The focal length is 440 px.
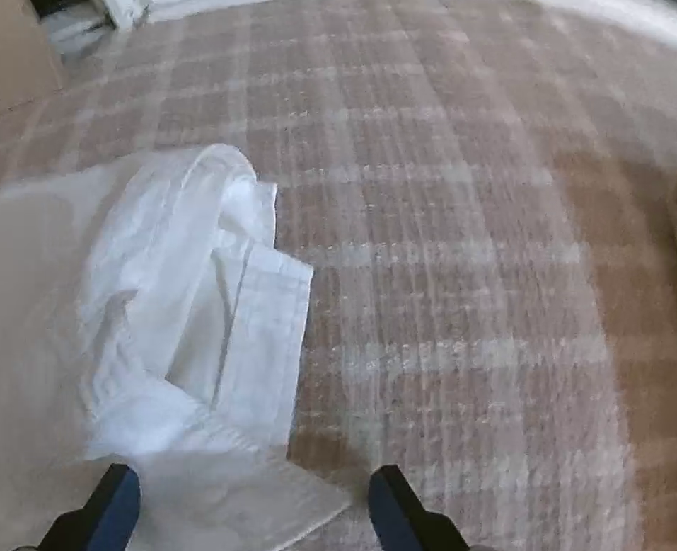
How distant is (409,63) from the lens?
210 millimetres

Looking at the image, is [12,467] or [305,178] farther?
[305,178]

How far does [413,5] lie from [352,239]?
20.3cm

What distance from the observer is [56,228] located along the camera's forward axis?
0.154 meters

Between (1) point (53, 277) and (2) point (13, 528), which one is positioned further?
(1) point (53, 277)

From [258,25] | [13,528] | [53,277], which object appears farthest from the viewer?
[258,25]

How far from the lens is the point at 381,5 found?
0.250 metres

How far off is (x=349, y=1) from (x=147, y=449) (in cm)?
28.5

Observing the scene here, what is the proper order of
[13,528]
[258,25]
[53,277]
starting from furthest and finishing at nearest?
[258,25] → [53,277] → [13,528]

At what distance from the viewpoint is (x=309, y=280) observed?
0.144 meters

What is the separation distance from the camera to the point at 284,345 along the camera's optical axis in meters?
0.131

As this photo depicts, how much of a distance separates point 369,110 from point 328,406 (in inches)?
5.20

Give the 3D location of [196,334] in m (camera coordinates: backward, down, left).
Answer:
(-0.127, 0.018, 0.043)

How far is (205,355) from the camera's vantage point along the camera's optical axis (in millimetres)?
124

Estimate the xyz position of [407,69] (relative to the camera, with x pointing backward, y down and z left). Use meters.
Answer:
(-0.207, -0.107, -0.040)

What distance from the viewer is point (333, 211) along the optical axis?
160 mm

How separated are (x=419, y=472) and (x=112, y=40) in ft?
1.070

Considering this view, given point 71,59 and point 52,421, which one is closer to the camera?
point 52,421

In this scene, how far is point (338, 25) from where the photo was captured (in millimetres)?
234

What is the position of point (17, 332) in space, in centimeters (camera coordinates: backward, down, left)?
(-12.7, 1.7, 11.7)

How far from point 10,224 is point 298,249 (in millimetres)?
134

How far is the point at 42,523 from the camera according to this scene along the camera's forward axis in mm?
92

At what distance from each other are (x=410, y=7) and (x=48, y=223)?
251 mm
